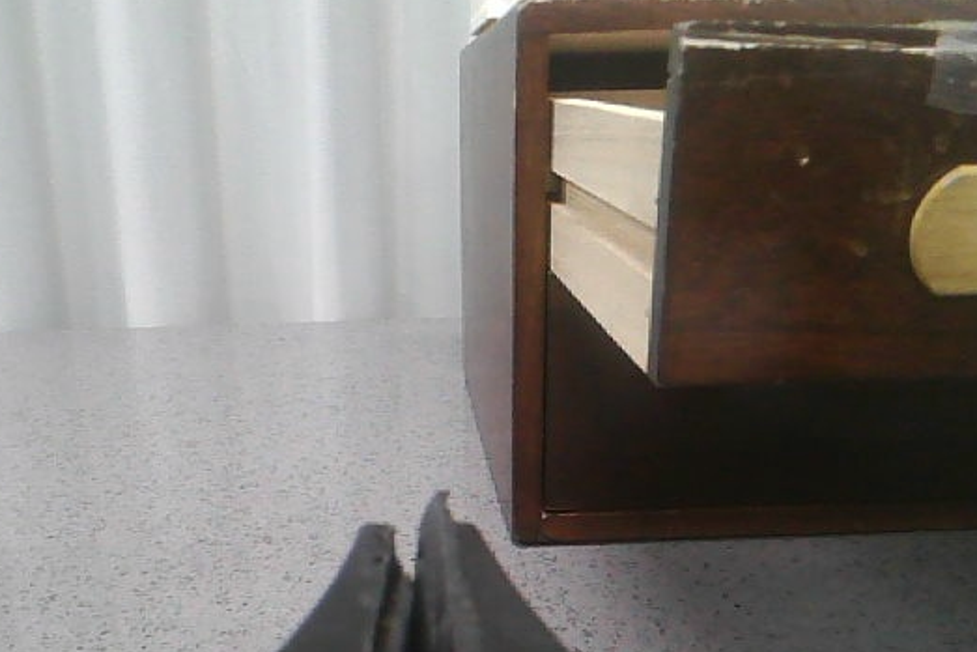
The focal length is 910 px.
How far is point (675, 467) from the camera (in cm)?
36.9
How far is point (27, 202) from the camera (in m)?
0.753
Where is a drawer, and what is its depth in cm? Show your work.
Pixel: (787, 215)
Edges: (783, 25), (783, 380)
Size in pixels = 380 − 25 = 355 px
Real size ≈ 7.7 cm
Distance = focal length × real size / size in pixels = 910 × 7.7 / 355 = 19.7 cm
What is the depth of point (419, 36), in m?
0.729
